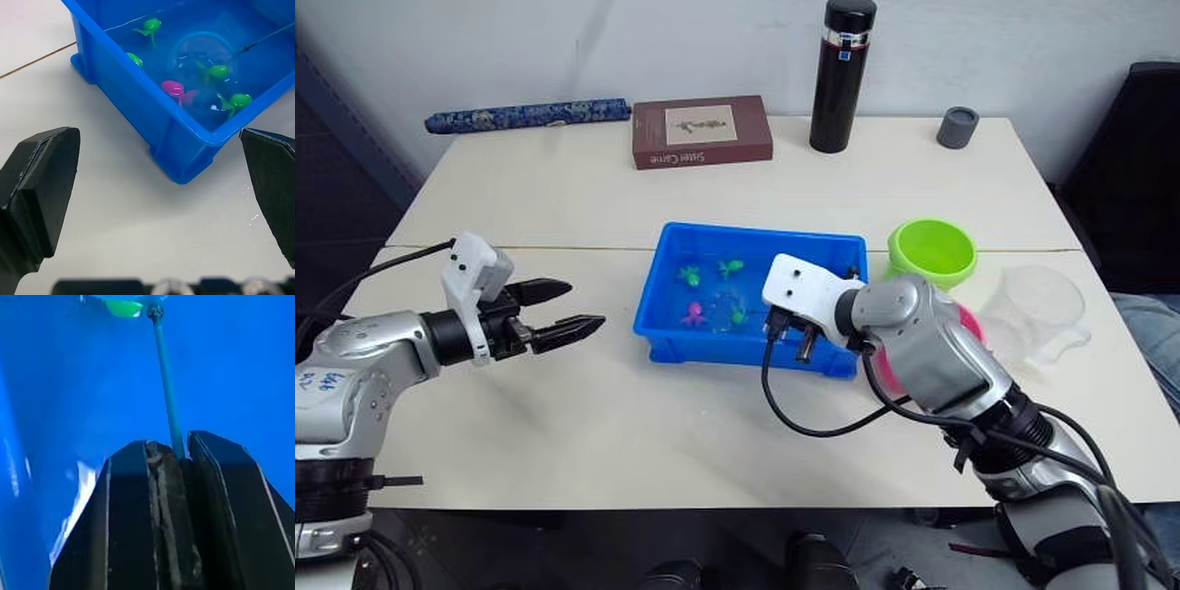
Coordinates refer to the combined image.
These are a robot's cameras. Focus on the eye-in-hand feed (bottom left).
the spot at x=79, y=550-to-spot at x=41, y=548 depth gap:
4.2 cm.
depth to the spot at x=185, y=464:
8.4 cm.
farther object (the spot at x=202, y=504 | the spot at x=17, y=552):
The spot at x=17, y=552.
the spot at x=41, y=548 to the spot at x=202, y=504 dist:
4.7 cm.
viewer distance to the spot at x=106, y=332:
17.1 cm.
